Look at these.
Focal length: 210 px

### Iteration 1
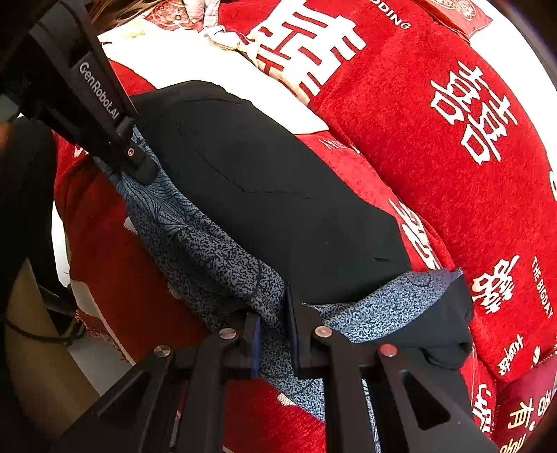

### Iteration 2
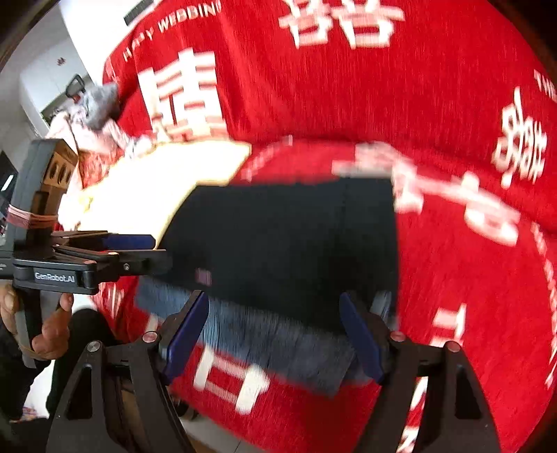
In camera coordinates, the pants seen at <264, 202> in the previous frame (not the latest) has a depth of 15.5 centimetres.
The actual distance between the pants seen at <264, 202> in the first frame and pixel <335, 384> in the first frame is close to 12.7 centimetres.
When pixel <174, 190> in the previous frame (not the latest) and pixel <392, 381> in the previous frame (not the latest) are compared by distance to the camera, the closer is pixel <392, 381> in the previous frame (not the latest).
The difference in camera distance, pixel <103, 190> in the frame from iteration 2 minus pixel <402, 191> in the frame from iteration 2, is 23.2 centimetres.
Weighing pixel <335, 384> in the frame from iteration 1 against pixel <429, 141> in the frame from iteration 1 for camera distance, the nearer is pixel <335, 384> in the frame from iteration 1.
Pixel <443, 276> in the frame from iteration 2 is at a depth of 17.9 centimetres.
